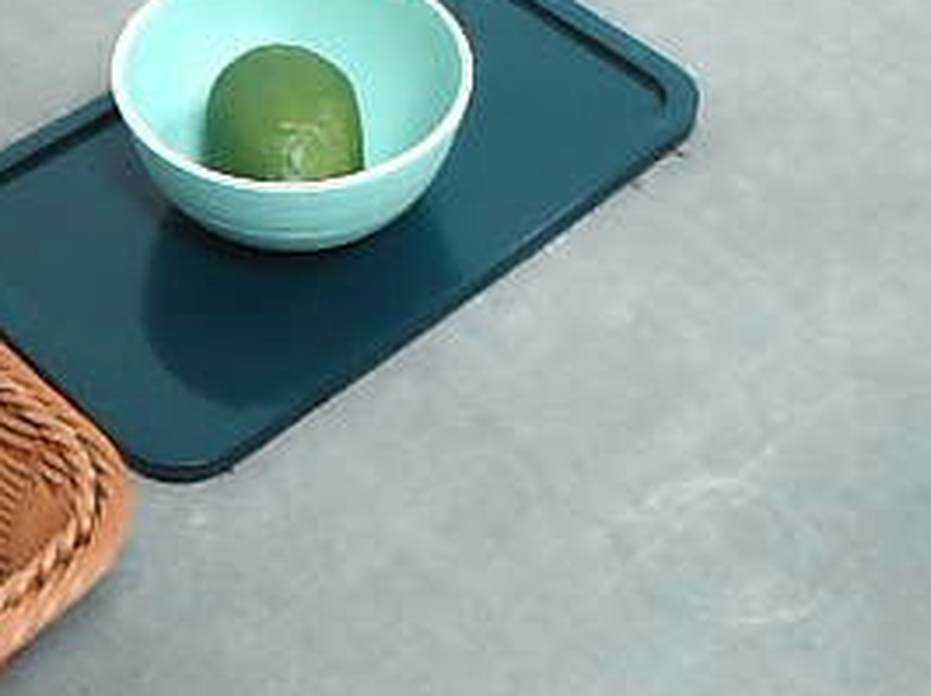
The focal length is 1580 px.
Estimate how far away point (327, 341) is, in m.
0.513
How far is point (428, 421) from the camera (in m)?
0.502
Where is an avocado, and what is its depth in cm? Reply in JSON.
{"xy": [288, 113], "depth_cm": 51.4}
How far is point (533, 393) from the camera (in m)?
0.509
